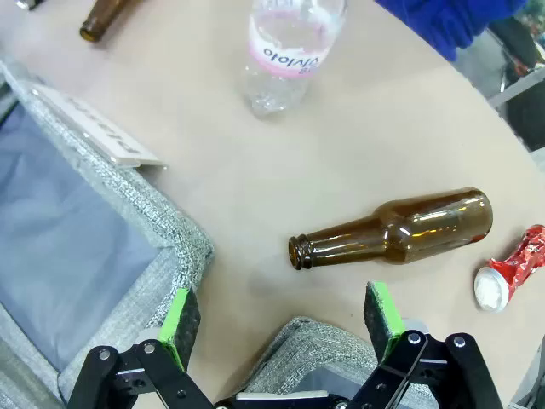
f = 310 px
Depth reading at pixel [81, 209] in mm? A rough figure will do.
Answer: Maybe 228 mm.
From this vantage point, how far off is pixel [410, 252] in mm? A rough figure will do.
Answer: About 225 mm.
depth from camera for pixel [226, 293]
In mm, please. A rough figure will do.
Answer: The camera is 244 mm from pixel [226, 293].
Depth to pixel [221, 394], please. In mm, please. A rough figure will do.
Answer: Roughly 231 mm from the viewpoint.
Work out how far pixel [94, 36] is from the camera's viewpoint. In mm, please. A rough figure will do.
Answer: It's 230 mm away.
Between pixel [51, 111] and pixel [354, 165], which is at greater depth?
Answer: Pixel [354, 165] is further.
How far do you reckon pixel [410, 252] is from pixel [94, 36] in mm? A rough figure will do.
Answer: 348 mm or so.
